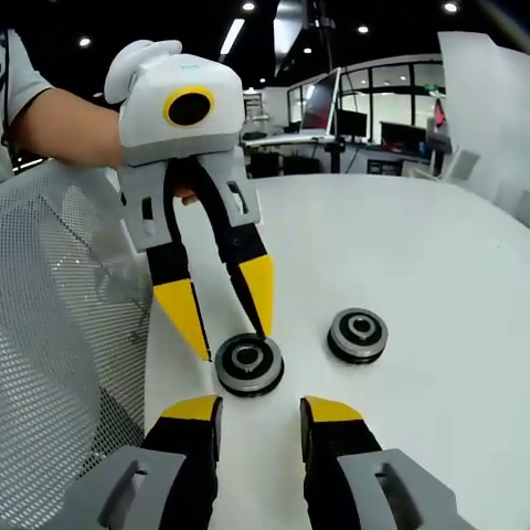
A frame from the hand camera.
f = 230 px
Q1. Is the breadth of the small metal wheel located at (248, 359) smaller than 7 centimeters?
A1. Yep.

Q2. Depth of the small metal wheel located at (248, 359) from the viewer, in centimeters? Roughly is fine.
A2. Around 14 centimeters.

